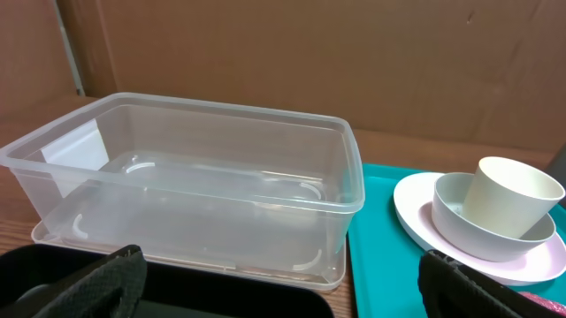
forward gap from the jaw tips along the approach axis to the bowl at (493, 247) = 15.3 cm
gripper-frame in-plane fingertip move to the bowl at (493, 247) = right 21.7 cm, down 13.9 cm
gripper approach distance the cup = 16.4 cm
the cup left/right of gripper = right
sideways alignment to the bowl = right 21.7 cm
